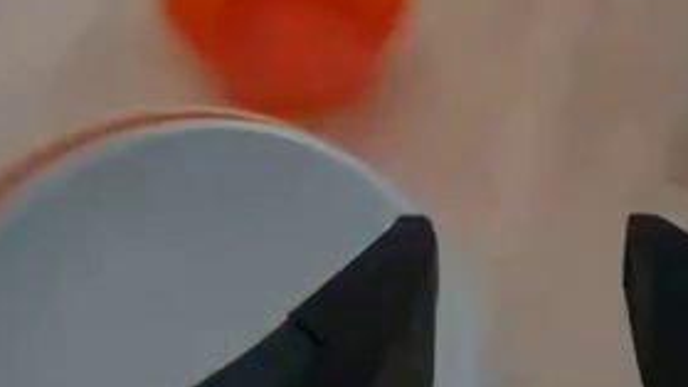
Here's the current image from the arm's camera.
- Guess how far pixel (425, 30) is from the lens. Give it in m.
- 0.424 m
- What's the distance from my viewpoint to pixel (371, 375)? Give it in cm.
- 6.6 cm
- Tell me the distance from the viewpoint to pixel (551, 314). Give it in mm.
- 362 mm
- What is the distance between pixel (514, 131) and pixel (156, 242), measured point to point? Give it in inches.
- 7.9 in
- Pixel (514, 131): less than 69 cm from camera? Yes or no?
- yes
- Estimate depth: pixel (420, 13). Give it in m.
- 0.428 m
